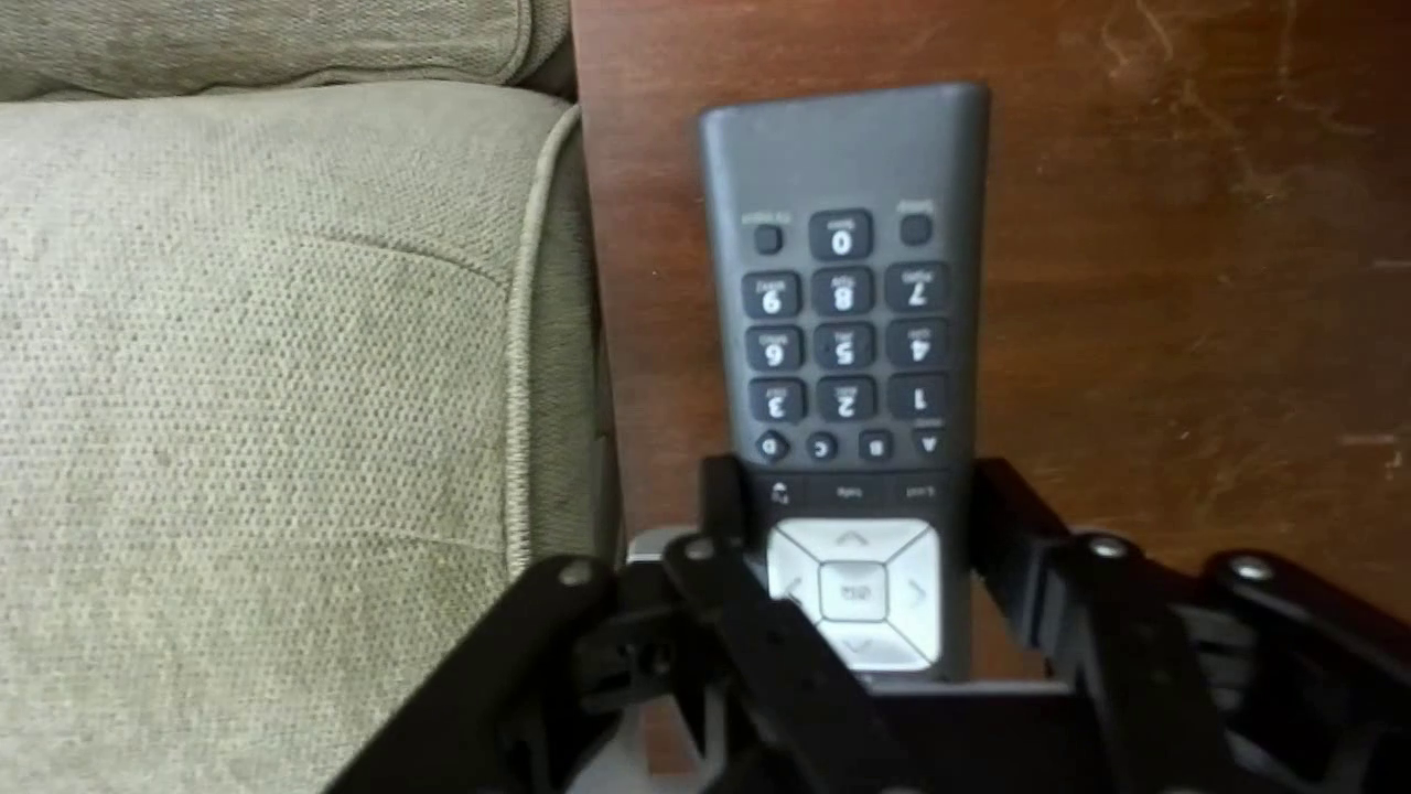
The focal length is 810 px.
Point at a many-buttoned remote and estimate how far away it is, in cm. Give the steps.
Location: (844, 174)
Edge pixels: (726, 372), (973, 381)
Span in pixels = sqrt((973 - 726)^2 + (381 - 372)^2) = 247 px
Actual span ≈ 4.5 cm
Depth = focal length * actual span / span in pixels = 810 * 4.5 / 247 = 14.8 cm
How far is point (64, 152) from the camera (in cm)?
29.0
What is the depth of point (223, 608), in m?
0.256
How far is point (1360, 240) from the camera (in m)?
0.397
